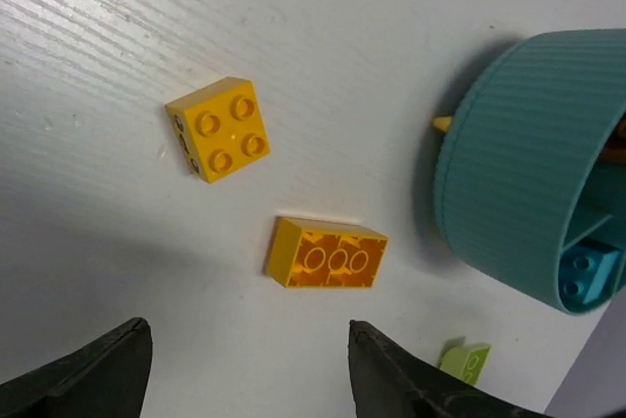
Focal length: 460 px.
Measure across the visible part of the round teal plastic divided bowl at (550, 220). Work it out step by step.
Real span ≈ 14.0 cm
Opposite edges: (541, 35), (541, 300)
Span in the image = 300 − 35 = 265 px
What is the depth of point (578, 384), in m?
0.617
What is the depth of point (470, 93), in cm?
24.8
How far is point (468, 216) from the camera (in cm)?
25.1
